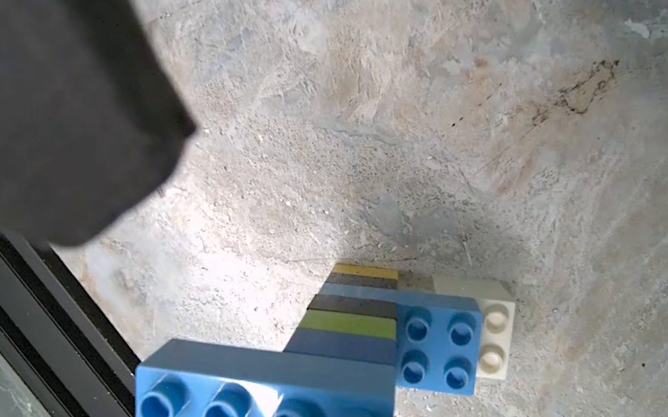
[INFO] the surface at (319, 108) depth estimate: 23.9 cm.
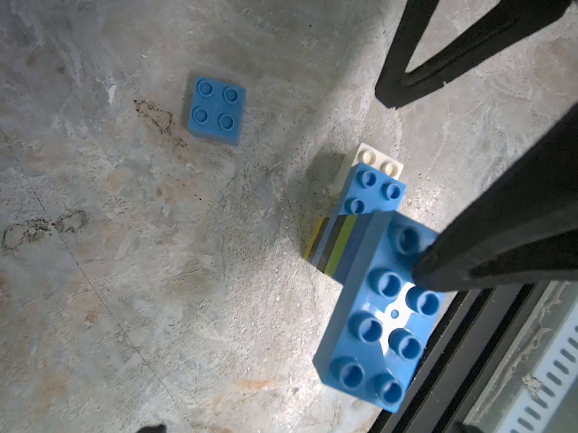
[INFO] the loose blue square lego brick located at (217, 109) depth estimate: 22.6 cm.
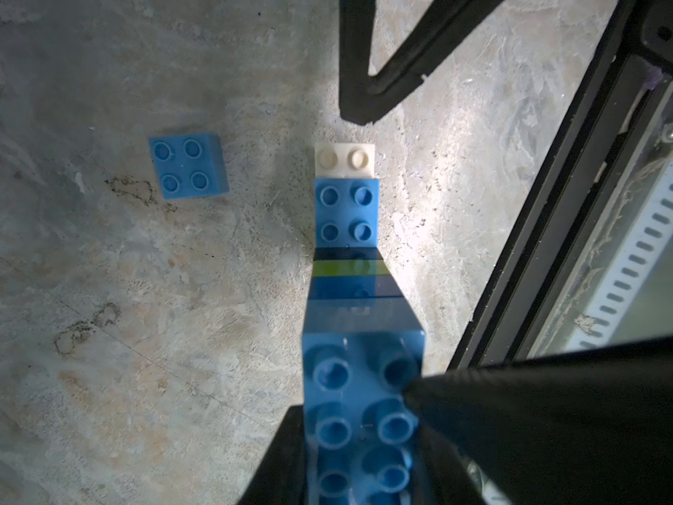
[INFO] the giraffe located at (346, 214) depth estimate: 13.3 cm.
